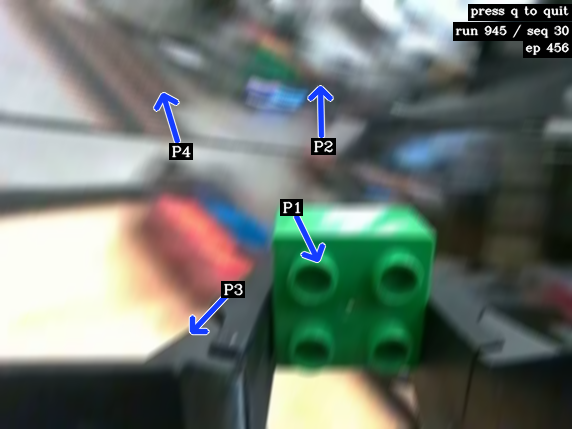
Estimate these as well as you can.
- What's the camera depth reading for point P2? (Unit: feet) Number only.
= 15.7
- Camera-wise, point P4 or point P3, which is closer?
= point P3
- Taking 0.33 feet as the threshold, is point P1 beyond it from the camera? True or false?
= false
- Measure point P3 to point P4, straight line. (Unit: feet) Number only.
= 12.0
